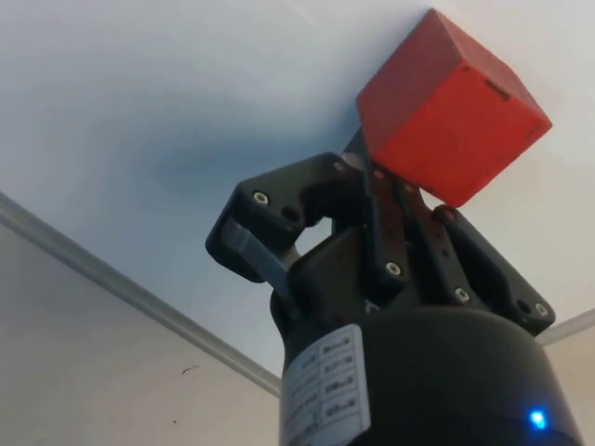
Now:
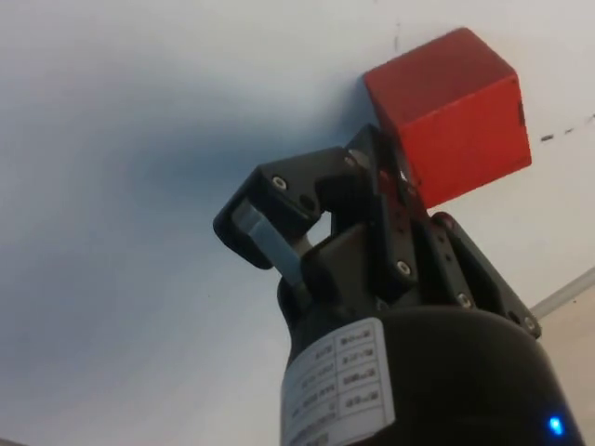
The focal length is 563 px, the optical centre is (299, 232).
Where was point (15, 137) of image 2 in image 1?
out of view
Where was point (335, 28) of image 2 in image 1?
out of view
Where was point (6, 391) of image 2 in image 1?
[144, 197]
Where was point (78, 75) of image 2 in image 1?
out of view
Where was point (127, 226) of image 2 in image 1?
out of view
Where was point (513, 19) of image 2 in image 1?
out of view
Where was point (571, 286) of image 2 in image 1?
out of view
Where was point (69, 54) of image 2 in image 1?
out of view
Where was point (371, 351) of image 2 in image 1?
moved
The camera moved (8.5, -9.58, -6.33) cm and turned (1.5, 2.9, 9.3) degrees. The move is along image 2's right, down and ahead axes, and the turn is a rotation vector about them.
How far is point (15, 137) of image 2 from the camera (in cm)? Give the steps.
Same point in image 1: out of view, so can't triangulate
Depth by eye ~ 24.7 cm
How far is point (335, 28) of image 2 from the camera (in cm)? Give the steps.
Same point in image 1: out of view, so can't triangulate
Depth by eye ~ 24.5 cm
